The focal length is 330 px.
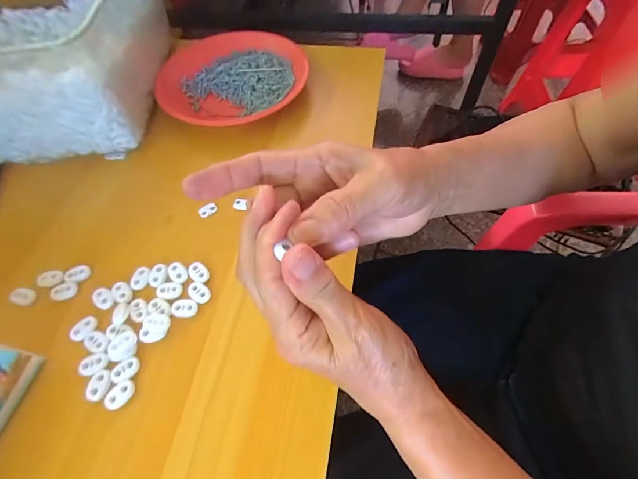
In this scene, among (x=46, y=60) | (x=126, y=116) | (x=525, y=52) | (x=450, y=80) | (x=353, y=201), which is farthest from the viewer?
(x=450, y=80)

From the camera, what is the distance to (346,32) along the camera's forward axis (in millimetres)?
657

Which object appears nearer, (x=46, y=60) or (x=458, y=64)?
(x=46, y=60)

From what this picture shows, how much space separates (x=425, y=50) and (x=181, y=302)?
49.71 inches

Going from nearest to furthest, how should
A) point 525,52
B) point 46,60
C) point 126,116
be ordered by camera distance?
point 46,60, point 126,116, point 525,52

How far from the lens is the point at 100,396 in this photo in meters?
0.256

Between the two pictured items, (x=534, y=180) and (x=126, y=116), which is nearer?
(x=534, y=180)

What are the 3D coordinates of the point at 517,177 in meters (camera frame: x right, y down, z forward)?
(0.169, -0.053, 0.284)

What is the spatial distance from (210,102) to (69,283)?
0.272 metres

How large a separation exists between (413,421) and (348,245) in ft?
0.359

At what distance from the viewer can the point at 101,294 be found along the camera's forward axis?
30.0 centimetres

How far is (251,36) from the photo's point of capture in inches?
18.37

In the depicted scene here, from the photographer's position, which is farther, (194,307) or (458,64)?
(458,64)

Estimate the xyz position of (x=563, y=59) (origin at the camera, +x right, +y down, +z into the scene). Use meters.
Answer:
(0.722, -0.531, 0.982)

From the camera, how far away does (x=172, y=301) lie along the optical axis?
0.970 ft

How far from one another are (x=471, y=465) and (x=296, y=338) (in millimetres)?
127

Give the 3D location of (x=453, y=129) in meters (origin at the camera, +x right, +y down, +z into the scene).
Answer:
(0.262, -0.215, 0.649)

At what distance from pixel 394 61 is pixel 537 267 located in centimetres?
102.5

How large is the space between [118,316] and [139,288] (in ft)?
0.096

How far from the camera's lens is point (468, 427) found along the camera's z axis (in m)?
0.208

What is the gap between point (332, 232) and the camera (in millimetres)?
186

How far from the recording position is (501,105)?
3.623ft

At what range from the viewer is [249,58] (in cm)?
45.8
